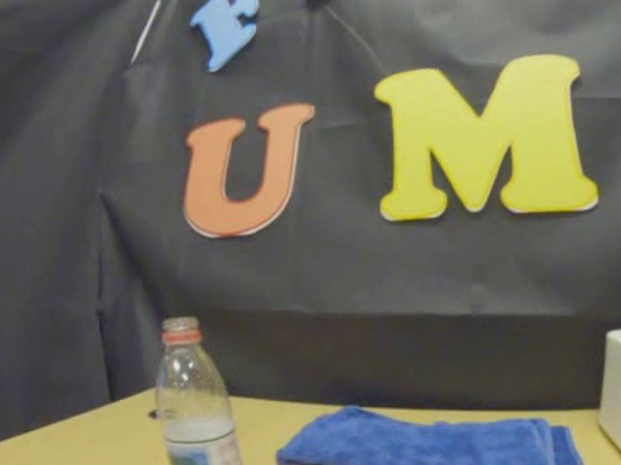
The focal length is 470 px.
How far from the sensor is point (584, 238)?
63.7 cm

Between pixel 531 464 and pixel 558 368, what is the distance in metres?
0.269

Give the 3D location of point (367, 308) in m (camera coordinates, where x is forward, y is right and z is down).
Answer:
(0.821, 0.101, 0.153)

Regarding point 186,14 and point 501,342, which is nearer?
point 501,342

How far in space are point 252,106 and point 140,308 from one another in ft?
1.998

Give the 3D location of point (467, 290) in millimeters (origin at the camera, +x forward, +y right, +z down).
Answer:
(734, 258, 102)

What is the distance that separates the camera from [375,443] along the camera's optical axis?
545 millimetres

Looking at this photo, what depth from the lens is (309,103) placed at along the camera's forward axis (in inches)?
37.85

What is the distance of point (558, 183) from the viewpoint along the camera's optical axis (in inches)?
26.48

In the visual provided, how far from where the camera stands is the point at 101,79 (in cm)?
102.4

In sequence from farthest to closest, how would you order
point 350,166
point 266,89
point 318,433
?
point 266,89 → point 350,166 → point 318,433

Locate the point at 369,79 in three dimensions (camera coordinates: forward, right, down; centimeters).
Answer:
(88.3, 10.4, -34.9)

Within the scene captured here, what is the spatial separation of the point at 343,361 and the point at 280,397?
0.183 meters

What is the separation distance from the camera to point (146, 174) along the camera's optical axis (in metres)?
1.100

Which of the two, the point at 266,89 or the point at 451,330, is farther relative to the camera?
the point at 266,89

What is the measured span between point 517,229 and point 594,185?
0.154 m

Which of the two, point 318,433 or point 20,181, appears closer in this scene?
point 318,433

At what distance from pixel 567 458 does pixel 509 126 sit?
591 mm

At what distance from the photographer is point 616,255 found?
605 mm

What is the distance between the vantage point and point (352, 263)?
849mm

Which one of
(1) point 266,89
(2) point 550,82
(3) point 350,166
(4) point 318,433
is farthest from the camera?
(1) point 266,89

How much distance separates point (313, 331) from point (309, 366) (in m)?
0.084

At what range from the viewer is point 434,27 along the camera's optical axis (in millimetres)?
826
